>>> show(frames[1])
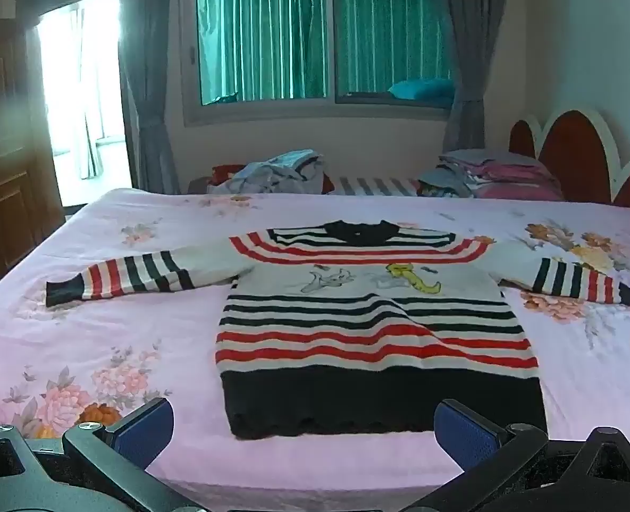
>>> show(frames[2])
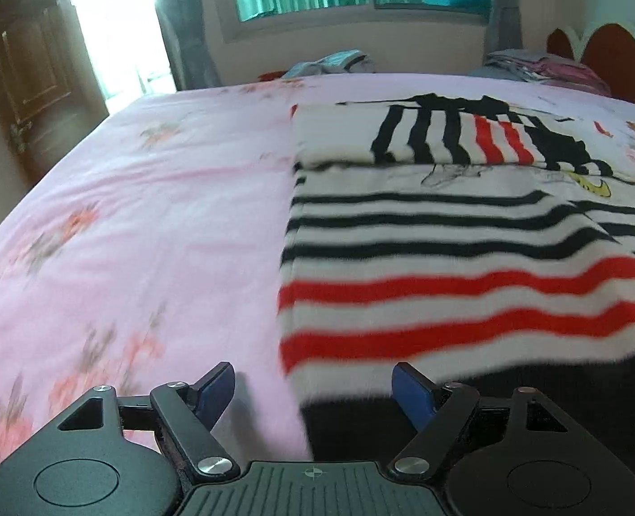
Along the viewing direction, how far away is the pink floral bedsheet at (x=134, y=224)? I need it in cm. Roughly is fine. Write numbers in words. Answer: Twenty-nine centimetres
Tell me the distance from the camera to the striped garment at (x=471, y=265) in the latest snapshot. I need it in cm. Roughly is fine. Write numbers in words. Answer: Twenty centimetres
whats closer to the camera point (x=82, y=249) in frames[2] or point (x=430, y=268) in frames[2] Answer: Point (x=430, y=268) in frames[2]
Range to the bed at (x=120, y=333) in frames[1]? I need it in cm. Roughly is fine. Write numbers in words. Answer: Fifty-two centimetres
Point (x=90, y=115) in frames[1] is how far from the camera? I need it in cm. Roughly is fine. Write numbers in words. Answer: Three hundred forty-four centimetres
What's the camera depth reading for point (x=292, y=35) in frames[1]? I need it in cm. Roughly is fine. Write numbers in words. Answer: Two hundred twenty-six centimetres
